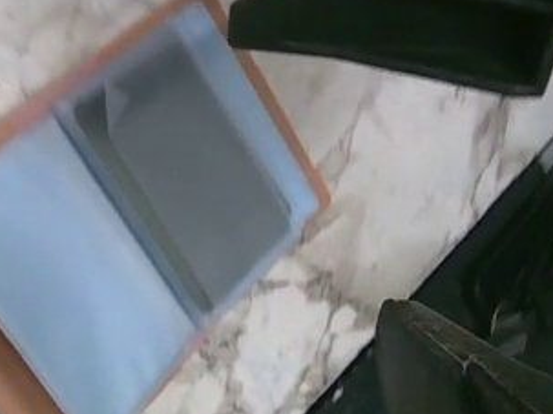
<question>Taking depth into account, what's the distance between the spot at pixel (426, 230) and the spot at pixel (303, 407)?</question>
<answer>112 millimeters.</answer>
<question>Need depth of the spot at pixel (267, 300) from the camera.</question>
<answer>312 millimeters.</answer>
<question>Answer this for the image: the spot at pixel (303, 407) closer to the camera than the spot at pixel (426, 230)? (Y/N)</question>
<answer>Y.</answer>
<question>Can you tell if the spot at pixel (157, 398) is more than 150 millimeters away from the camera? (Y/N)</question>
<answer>Y.</answer>
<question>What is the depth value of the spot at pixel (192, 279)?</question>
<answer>275 millimeters.</answer>
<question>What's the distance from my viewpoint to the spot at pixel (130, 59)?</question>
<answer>269 millimeters.</answer>
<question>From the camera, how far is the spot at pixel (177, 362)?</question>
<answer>271 millimeters.</answer>
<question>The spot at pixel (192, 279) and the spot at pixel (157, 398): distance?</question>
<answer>43 millimeters.</answer>
